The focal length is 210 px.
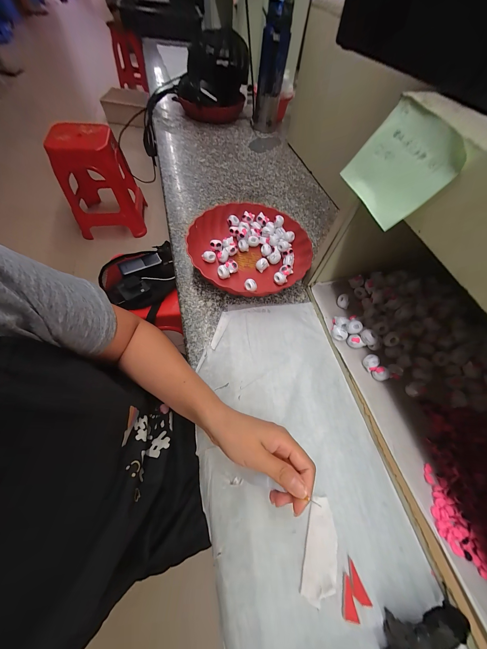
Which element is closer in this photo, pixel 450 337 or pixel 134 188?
pixel 450 337

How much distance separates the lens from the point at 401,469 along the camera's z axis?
28.2 centimetres

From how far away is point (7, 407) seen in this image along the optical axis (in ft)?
0.479

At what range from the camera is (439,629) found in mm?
207

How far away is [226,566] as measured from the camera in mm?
234

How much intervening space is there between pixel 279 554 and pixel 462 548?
0.689 feet

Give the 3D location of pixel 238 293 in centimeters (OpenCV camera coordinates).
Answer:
(-0.9, -5.4, 37.4)

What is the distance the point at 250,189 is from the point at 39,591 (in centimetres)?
74.2

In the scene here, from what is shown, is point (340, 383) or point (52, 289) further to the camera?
point (340, 383)

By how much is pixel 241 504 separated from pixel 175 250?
45.7 cm

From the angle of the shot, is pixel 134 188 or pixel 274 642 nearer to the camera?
pixel 274 642

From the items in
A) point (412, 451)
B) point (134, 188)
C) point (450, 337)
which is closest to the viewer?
point (412, 451)

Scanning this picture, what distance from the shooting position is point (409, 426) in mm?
312

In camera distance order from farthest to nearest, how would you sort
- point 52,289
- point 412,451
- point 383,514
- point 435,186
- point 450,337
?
point 450,337, point 412,451, point 383,514, point 52,289, point 435,186

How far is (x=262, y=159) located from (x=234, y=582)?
37.74 inches

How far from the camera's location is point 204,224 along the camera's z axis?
458mm

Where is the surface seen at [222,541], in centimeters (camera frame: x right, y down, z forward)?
(-2.4, 24.9, 24.5)

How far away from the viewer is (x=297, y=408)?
318 millimetres

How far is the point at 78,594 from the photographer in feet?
0.502

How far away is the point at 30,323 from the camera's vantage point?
17.6 centimetres

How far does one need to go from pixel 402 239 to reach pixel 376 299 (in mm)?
104

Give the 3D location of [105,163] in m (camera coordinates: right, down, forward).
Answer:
(-0.883, -1.029, 1.365)

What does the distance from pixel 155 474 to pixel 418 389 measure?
38.6 cm
